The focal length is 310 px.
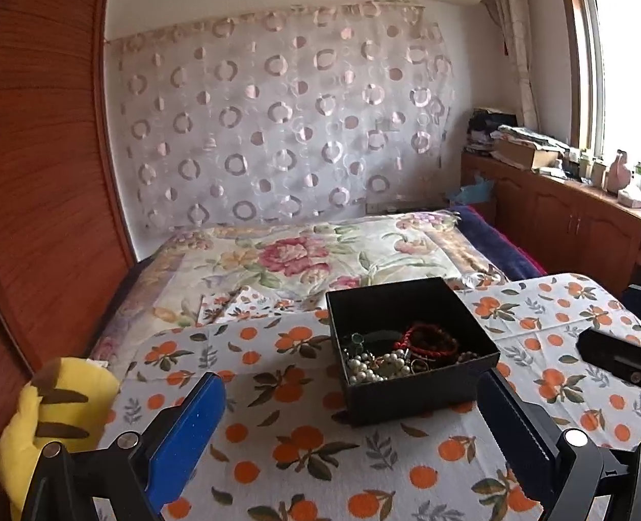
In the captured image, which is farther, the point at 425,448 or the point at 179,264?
the point at 179,264

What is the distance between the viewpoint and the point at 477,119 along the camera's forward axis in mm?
1891

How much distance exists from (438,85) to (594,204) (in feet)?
4.391

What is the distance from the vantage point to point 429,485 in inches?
6.82

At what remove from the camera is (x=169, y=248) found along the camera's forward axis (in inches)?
49.59

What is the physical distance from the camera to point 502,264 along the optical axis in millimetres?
980

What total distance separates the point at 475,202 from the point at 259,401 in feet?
6.113

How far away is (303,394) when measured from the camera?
0.887 ft

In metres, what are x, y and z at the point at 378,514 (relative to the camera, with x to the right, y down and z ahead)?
(0.035, 0.172, 0.160)

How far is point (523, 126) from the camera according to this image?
1661mm

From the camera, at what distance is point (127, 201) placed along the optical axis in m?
1.914

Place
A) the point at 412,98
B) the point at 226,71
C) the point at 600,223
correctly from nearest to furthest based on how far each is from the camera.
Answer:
the point at 600,223
the point at 226,71
the point at 412,98

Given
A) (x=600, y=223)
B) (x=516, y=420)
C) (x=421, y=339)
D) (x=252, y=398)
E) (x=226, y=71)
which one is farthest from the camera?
(x=226, y=71)

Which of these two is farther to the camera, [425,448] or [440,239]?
[440,239]

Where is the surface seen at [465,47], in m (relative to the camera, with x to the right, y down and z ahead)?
(0.992, -1.587, 1.725)

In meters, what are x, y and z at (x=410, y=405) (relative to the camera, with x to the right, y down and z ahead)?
(0.071, 0.116, 0.224)

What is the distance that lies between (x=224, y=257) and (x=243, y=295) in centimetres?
35.1

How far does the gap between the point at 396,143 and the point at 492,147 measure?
0.663m

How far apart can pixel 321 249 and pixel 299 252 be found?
3.35 inches

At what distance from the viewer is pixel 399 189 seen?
2.130m

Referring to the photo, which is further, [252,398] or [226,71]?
[226,71]

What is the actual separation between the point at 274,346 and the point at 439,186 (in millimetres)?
2114

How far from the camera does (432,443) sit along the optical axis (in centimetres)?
20.6
